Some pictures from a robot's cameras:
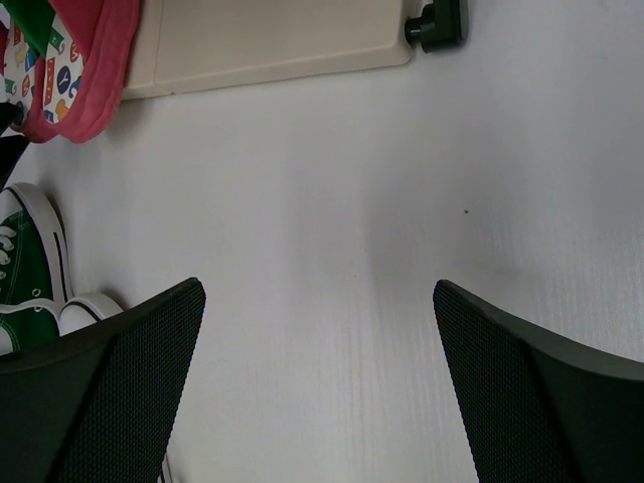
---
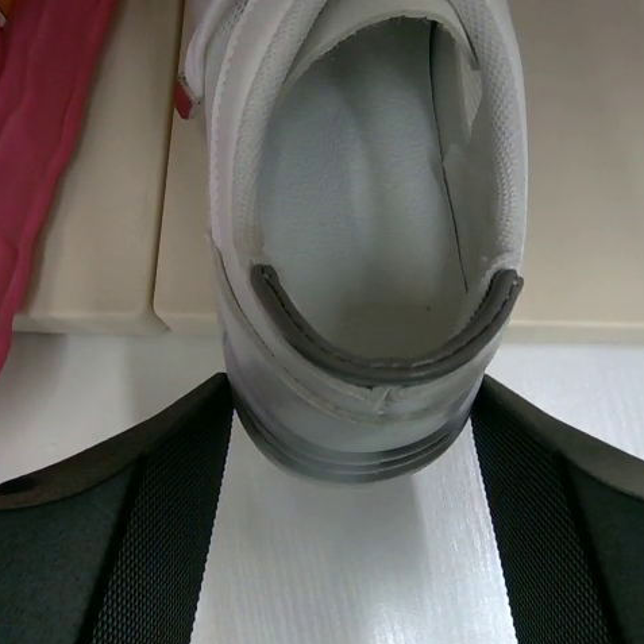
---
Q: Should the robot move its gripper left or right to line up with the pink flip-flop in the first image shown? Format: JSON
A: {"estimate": "left"}
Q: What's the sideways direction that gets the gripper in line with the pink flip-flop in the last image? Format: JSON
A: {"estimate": "left"}
